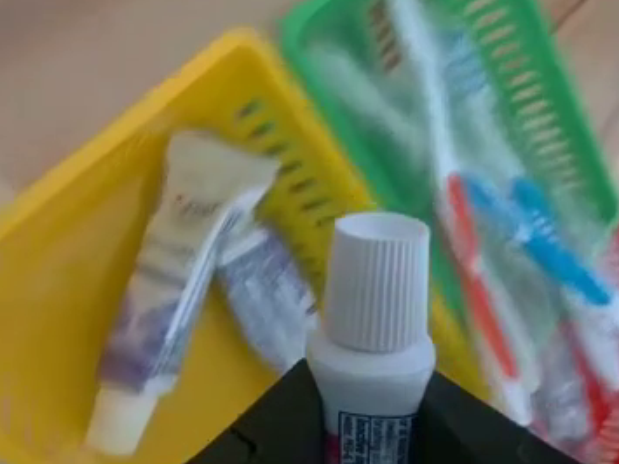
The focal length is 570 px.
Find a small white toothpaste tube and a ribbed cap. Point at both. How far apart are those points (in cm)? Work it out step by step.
Small white toothpaste tube: at (218, 177), depth ≈ 17.1 cm
Ribbed cap: at (377, 283), depth ≈ 8.7 cm
Difference across the image ≈ 5.1 cm
Depth difference = 17.1 − 8.7 = 8.4 cm
Total distance = √(difference across the image² + depth difference²) = √(5.1² + 8.4²) = 9.8 cm
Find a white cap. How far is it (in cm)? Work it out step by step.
Pixel: (124, 409)
Edges: (113, 454), (128, 391)
Span in pixels = √((128 − 113)² + (454 − 391)²) = 65 px
Real span ≈ 2.0 cm
Distance = focal length × real span / span in pixels = 570 × 2.0 / 65 = 17.5 cm
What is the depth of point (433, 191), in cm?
19.2
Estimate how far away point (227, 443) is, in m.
0.070
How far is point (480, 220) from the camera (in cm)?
19.9
